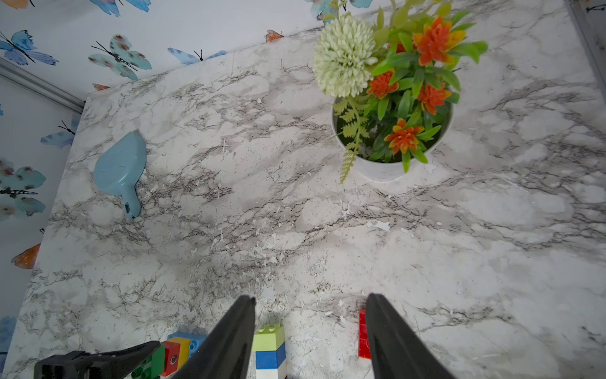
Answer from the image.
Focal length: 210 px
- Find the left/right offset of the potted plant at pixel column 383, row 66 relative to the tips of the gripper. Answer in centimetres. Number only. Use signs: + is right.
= 6.1
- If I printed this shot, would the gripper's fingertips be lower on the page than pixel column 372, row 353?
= Nope.
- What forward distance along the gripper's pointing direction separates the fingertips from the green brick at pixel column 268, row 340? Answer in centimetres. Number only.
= 10.9
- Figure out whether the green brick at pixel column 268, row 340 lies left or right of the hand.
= left
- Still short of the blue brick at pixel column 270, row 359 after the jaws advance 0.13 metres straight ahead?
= Nope.
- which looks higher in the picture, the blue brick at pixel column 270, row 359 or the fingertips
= The fingertips.
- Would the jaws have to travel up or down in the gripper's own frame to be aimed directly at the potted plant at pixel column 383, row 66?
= up
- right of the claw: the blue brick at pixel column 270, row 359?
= Nope.
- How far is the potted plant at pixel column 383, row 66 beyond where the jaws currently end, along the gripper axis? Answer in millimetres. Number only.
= 129
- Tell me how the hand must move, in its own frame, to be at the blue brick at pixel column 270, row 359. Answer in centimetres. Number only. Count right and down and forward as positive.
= -4.7, 22.6, 9.3
